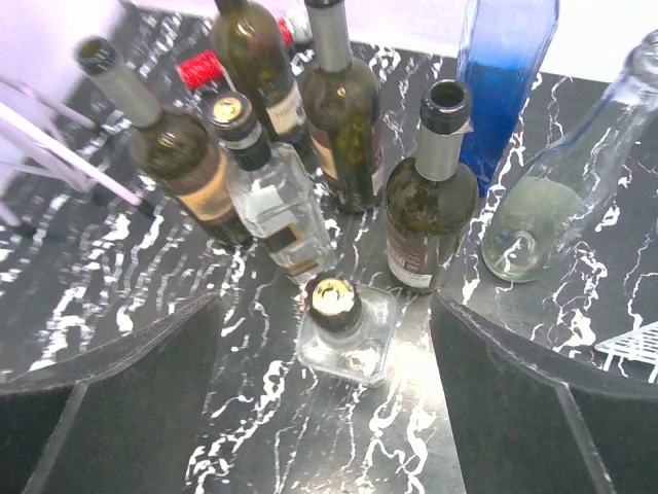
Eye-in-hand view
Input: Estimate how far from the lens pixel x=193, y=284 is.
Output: Approx. 52.7 centimetres
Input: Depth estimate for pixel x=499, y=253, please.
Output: Approx. 44.1 centimetres
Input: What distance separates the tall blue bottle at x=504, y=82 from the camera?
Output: Approx. 33.7 centimetres
